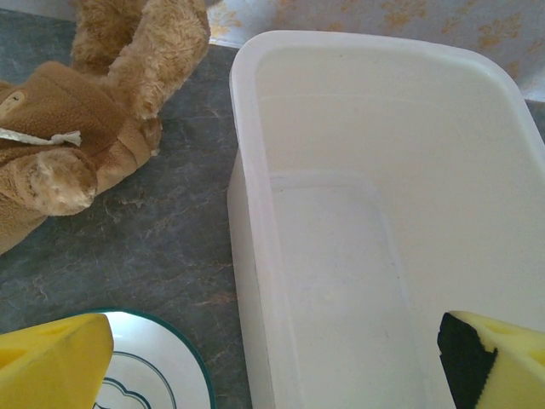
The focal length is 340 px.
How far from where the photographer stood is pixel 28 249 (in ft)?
0.960

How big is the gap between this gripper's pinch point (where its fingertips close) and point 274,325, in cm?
6.0

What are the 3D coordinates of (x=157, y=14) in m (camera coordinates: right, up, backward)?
(-0.089, 0.152, -0.264)

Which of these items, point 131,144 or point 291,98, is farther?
point 131,144

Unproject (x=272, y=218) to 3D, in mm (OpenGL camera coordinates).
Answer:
(2, -7, -169)

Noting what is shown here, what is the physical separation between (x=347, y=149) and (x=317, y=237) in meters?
0.098

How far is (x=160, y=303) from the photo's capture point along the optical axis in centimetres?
30.6

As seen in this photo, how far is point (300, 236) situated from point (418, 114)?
6.59 inches

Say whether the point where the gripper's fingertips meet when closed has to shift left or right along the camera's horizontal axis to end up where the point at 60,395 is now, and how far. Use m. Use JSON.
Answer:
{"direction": "left", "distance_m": 0.048}

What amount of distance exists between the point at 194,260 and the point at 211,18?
0.919ft

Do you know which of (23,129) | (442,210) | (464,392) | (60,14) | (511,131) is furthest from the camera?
(60,14)

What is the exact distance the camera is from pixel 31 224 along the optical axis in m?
0.260

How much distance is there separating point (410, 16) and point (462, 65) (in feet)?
0.561

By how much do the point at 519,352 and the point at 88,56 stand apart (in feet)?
1.140

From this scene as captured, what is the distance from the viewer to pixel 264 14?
1.272 ft

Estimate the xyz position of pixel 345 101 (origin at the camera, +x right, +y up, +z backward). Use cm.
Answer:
(6.4, 8.6, -27.7)

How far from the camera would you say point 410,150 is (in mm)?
357

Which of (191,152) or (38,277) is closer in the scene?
(38,277)

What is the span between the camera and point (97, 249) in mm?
308

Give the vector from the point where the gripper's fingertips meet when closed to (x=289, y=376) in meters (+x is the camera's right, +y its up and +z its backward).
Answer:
(0.008, -0.040, -0.053)

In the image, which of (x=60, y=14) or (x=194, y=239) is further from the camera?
(x=60, y=14)

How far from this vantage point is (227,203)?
1.144 feet

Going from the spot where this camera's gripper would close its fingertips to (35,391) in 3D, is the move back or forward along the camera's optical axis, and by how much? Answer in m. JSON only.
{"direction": "back", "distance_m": 0.026}

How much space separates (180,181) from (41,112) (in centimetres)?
13.9

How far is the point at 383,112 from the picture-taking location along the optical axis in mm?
317

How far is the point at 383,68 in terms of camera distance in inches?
9.88

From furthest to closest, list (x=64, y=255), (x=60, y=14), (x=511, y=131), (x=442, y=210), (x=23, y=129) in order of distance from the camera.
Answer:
(x=60, y=14), (x=442, y=210), (x=64, y=255), (x=511, y=131), (x=23, y=129)
